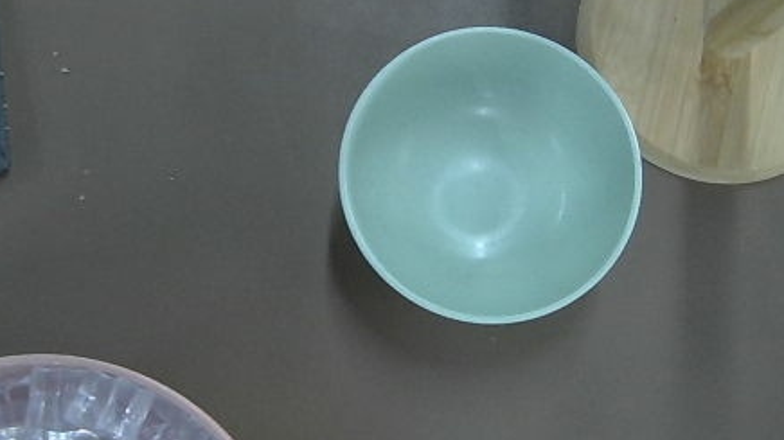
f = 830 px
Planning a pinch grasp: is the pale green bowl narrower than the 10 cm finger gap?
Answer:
no
